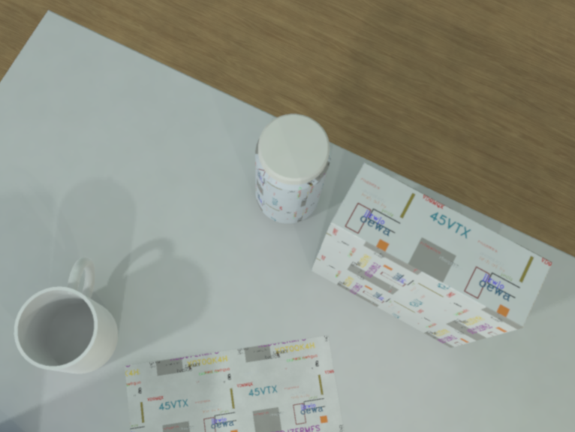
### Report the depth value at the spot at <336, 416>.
69.1 cm

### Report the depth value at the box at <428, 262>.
52.9 cm

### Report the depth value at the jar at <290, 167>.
60.3 cm

